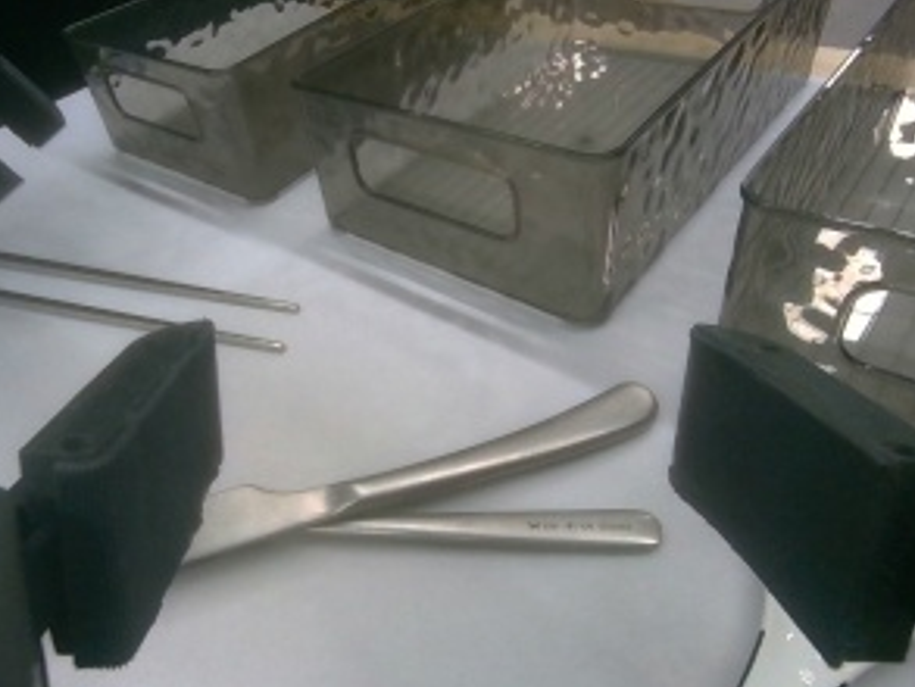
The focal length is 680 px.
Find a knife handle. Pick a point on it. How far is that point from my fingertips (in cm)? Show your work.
Where the fingertips would meet: at (440, 355), depth ~ 11.2 cm
Knife handle: at (601, 420), depth ~ 23.0 cm
Ahead = object depth - fingertip depth = 23.0 - 11.2 = 11.8 cm
Right of the fingertips ~ 6.4 cm
Down from the fingertips ~ 2.9 cm
Total distance = sqrt(ahead**2 + right**2 + down**2) = sqrt(11.8**2 + 6.4**2 + 2.9**2) = 13.7 cm
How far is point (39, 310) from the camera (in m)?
0.328
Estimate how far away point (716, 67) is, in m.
0.256
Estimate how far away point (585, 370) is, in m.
0.252
